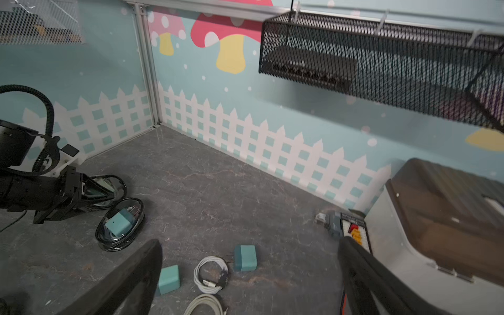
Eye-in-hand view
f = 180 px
the filled pouch at (114, 243) horizontal offset from tool tip: 26.8cm left.
lateral correction for the packed charger at (119, 224): Left.
remaining stroke from the fingertips to the filled pouch at (114, 243): 17.4cm.
fingertip plane to the packed charger at (119, 224): 21.0cm.
